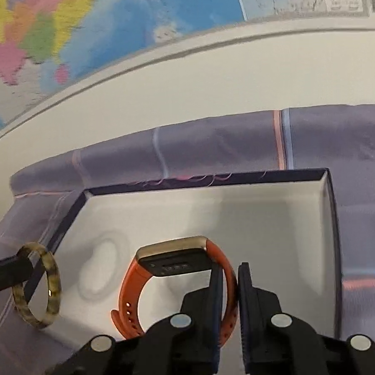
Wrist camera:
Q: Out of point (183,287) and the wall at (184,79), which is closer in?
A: point (183,287)
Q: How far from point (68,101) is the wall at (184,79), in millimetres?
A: 208
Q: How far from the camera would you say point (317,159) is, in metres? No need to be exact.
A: 0.28
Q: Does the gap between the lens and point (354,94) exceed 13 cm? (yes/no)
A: Yes.
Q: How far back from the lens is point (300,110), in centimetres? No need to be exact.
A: 27
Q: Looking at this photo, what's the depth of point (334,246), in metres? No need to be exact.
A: 0.16
